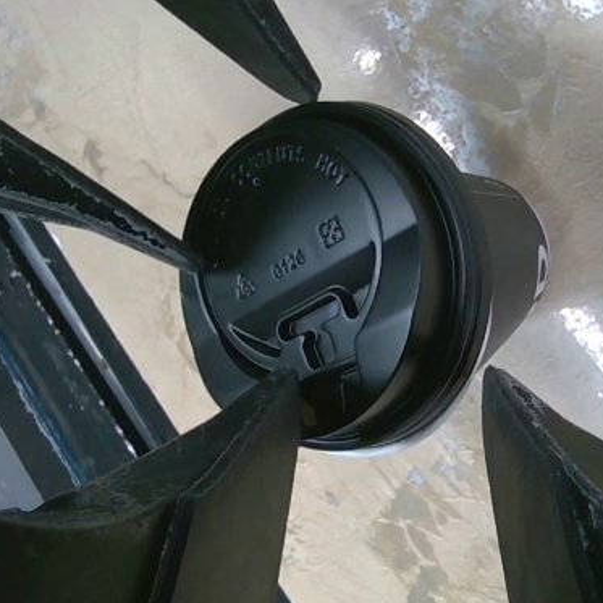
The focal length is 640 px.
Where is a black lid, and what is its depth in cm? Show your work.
Position in the image: (328, 283)
Opposite edges: (285, 115), (358, 445)
Size in the image = sqrt((358 - 285)^2 + (445 - 115)^2) = 338 px
Physical size ≈ 8.3 cm
Distance from the camera = focal length * physical size / size in the image = 640 * 8.3 / 338 = 15.7 cm
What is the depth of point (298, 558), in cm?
34.7
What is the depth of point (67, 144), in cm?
38.1
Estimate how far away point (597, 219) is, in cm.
23.6
